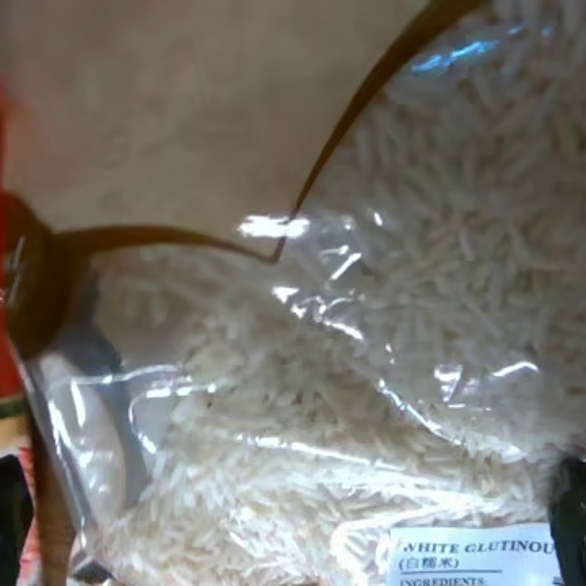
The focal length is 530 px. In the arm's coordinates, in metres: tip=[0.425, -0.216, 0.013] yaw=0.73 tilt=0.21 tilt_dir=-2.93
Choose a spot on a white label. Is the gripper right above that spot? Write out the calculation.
White label: pixel (503, 555)
Going straight down, the gripper lands at: (291, 481)
Offset right in the picture: about 0.041 m
Offset up in the picture: about -0.016 m
Picture right, in the arm's axes = (cos(yaw), sin(yaw)) = (cos(0.73), sin(0.73)) = (0.745, 0.667)
Picture up, in the arm's axes = (-sin(yaw), cos(yaw)) = (-0.667, 0.745)
Move = offset right * picture right + offset up * picture up = 0.041 * (0.745, 0.667) + (-0.016) * (-0.667, 0.745) = (0.041, 0.015) m
Target = tip + move = (0.425, -0.216) + (0.041, 0.015) = (0.466, -0.201) m
Distance to move = sqrt(0.041^2 + 0.015^2) = 0.044 m
Lined up (within 0.02 m)? 0.044 >= 0.02, so no
